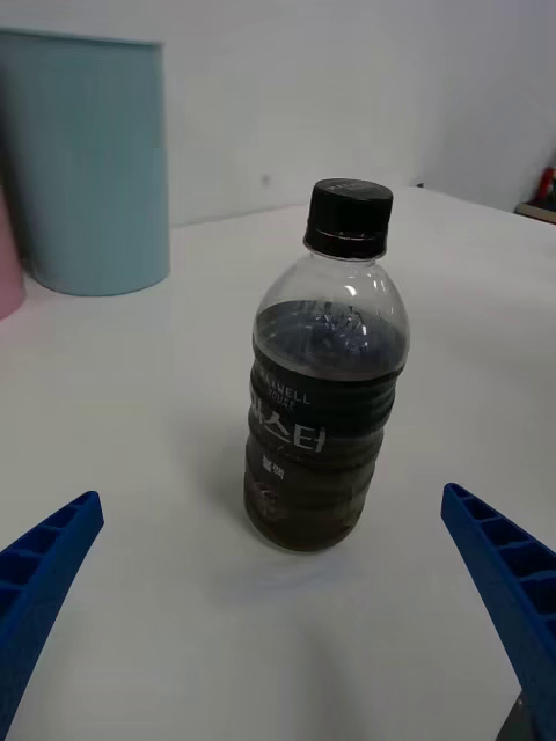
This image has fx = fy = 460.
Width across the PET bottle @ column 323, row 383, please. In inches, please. About 2.5 in
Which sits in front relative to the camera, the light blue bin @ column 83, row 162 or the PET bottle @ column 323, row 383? The PET bottle
